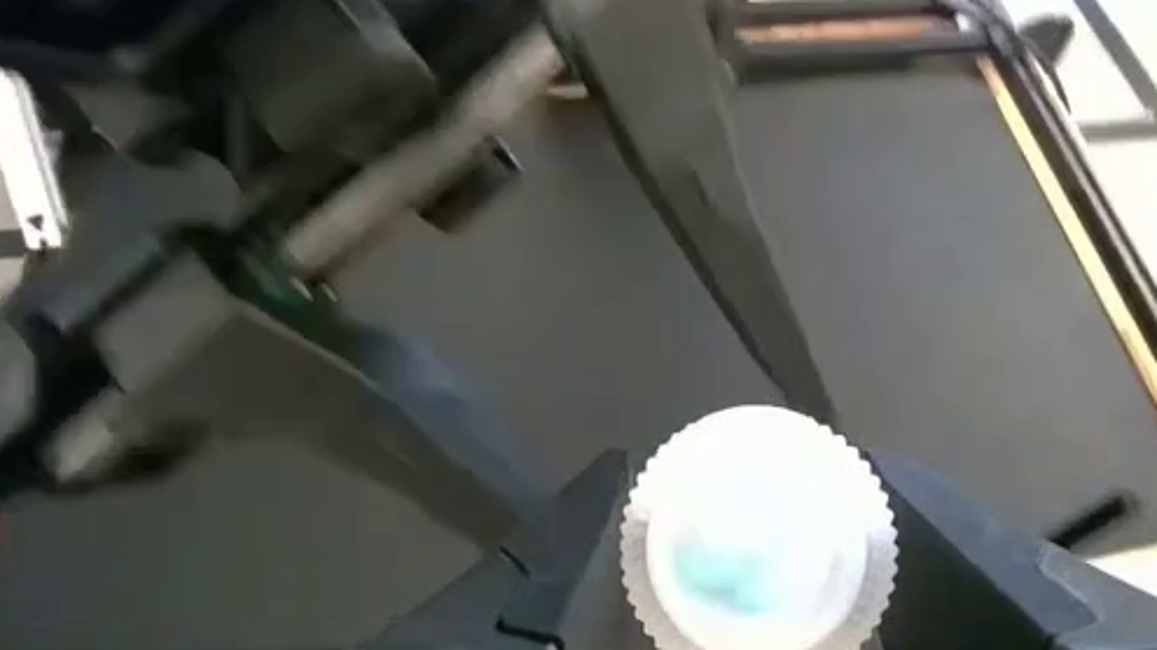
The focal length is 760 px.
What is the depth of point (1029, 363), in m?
0.514
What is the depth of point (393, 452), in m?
0.119
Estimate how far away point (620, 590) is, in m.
0.085
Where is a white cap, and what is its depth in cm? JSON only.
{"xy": [756, 550], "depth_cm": 8.1}
